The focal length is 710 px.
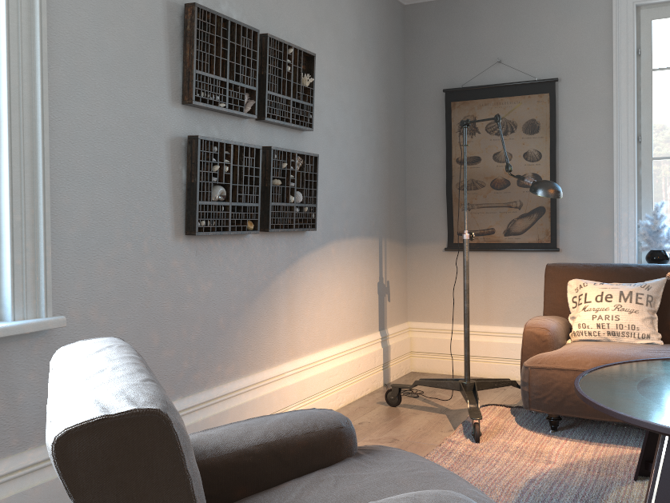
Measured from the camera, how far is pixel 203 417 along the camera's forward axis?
10.0 feet

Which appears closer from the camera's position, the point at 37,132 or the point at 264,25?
the point at 37,132

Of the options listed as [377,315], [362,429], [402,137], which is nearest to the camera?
[362,429]

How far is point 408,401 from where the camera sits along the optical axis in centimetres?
425

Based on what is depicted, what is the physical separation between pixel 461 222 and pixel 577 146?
921 mm

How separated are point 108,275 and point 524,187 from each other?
2.99m

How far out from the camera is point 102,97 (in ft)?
8.45

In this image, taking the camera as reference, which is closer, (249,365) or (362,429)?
(249,365)

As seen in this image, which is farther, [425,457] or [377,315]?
[377,315]

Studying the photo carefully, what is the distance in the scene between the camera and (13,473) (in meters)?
2.25

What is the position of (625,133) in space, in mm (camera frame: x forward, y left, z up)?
(4403, -1836, 742)

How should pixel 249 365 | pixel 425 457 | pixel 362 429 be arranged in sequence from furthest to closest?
pixel 362 429, pixel 249 365, pixel 425 457

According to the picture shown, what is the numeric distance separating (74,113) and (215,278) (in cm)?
99

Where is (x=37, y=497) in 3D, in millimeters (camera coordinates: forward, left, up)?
(2300, 942, -780)

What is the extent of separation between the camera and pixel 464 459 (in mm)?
3124

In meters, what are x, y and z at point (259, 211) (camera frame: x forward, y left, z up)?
(3.35, 0.36, 0.19)

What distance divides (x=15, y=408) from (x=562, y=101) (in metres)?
3.71

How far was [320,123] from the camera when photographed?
3993mm

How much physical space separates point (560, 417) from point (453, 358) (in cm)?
149

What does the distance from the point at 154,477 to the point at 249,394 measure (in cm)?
231

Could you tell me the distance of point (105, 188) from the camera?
8.51 ft

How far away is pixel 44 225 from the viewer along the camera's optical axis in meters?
2.32

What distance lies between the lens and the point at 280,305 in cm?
364
